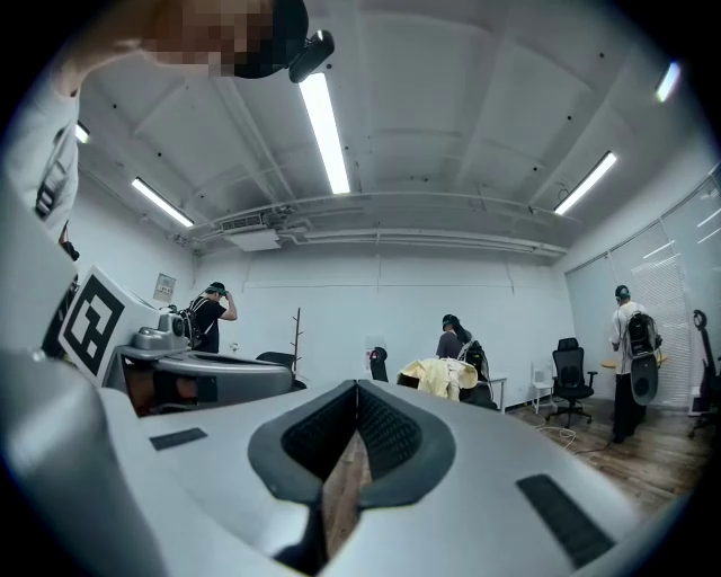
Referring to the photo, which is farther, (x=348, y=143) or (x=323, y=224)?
(x=323, y=224)

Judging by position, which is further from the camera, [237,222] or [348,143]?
[237,222]

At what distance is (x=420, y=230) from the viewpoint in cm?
220.0

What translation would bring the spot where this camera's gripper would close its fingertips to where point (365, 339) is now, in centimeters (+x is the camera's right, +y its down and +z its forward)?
(6.7, 63.7, 229.6)

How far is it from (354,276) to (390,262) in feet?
2.096

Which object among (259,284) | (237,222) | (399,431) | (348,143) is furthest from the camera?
(259,284)

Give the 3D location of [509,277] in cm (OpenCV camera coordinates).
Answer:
(265.1, -25.6, 247.1)

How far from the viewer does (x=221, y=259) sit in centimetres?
314.8

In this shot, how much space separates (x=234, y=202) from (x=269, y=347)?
8.699ft

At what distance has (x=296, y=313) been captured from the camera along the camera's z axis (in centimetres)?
261.8

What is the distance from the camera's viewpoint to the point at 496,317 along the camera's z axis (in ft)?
7.577

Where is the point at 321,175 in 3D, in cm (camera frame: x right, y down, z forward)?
(-60.1, -176.7, 224.2)

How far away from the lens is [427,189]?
2542 mm

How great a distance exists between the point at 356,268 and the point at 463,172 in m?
2.227

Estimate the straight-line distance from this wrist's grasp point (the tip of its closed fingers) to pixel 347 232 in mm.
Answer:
2363

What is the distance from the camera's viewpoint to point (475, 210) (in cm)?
223.0

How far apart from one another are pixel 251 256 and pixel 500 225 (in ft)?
16.019

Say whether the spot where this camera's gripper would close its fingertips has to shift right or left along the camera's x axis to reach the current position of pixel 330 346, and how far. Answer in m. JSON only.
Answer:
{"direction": "left", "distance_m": 0.448}

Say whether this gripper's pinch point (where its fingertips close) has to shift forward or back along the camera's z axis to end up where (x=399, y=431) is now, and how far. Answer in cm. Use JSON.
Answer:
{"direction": "back", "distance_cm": 2.9}

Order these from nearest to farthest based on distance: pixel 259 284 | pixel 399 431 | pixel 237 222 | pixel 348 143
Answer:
pixel 399 431
pixel 348 143
pixel 237 222
pixel 259 284

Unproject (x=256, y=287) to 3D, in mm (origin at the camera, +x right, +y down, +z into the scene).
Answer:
(-1928, -76, 2833)

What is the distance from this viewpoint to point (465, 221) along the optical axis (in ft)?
8.666

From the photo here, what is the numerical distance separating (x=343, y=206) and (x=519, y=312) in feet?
11.188

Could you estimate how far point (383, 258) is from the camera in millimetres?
2766

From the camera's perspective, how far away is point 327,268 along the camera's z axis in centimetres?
279.7

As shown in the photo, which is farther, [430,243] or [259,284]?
[259,284]

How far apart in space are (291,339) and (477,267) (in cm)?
331.0
